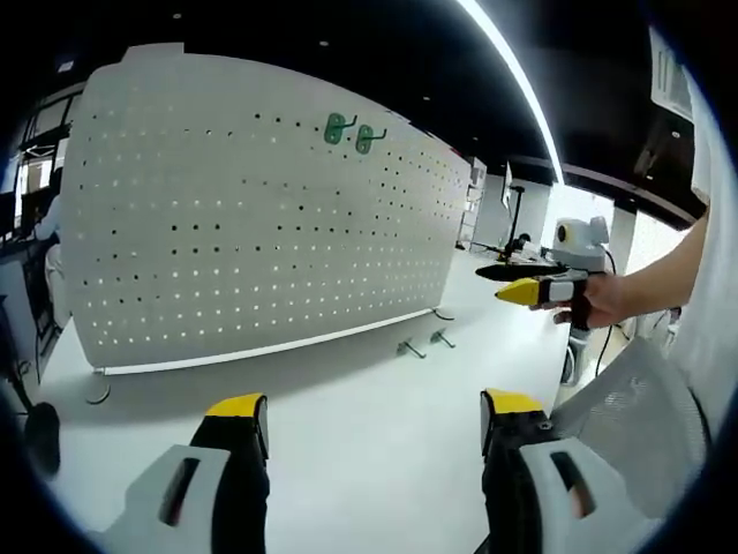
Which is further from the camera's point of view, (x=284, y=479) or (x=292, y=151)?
(x=292, y=151)

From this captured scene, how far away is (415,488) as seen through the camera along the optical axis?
16.5 centimetres

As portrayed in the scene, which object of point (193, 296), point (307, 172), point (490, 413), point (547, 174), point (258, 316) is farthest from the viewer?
point (547, 174)

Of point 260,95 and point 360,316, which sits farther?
point 360,316

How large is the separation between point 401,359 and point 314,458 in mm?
225

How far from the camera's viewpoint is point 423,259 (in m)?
0.49

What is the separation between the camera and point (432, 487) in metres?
0.17

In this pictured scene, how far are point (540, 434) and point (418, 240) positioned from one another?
0.42m

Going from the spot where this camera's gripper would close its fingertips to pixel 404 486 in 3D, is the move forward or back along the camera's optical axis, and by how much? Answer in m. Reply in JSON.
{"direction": "forward", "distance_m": 0.043}

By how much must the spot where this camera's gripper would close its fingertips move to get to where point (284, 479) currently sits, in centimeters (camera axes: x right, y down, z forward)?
(-7.6, 12.5, 2.9)

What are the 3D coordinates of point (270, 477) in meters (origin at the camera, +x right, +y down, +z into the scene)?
(-0.091, 0.174, 0.151)

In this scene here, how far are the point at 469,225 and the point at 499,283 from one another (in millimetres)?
3738

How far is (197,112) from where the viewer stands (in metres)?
0.16

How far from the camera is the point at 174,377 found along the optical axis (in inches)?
8.50

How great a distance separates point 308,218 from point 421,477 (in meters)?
0.32

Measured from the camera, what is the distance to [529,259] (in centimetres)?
329.9

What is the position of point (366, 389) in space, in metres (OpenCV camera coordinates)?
(-0.008, 0.141, 0.299)

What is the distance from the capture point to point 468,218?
4356 millimetres

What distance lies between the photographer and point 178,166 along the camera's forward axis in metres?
0.17

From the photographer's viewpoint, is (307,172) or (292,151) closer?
(292,151)

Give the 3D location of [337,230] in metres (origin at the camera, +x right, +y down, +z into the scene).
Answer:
(-0.049, -0.072, 0.334)

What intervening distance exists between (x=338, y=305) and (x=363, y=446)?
224 millimetres

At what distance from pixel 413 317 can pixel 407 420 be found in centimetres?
30.0

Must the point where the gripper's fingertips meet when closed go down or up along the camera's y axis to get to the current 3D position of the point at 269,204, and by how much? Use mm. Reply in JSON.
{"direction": "up", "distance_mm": 141}

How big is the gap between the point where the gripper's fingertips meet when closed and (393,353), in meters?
0.28

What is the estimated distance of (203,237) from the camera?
0.22m

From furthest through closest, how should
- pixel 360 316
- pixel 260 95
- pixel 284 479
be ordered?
pixel 360 316 → pixel 260 95 → pixel 284 479
